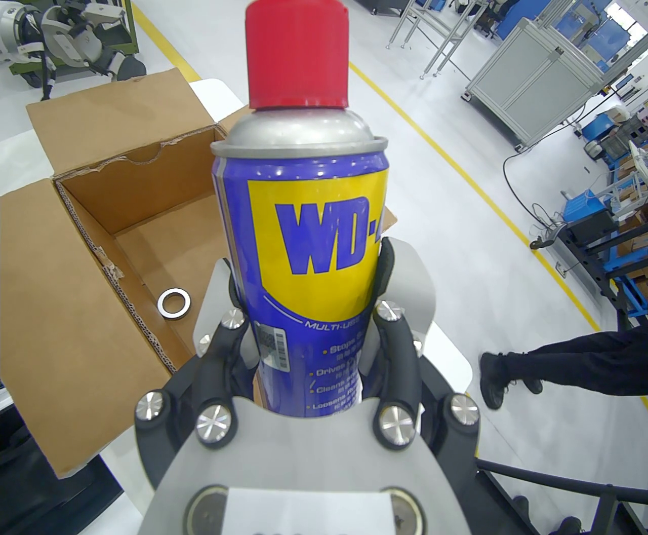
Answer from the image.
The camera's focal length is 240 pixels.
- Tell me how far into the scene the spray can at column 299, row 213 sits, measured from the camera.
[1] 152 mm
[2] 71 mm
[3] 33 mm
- [2] 71 mm
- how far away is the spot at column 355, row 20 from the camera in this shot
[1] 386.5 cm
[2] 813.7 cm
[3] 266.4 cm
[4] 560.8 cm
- [3] 266.4 cm
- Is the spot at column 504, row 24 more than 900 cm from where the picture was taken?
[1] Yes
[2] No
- [2] No
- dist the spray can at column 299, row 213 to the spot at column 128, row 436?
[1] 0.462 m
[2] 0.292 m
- [1] 0.462 m
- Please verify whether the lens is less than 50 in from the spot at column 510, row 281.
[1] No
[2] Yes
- [1] No
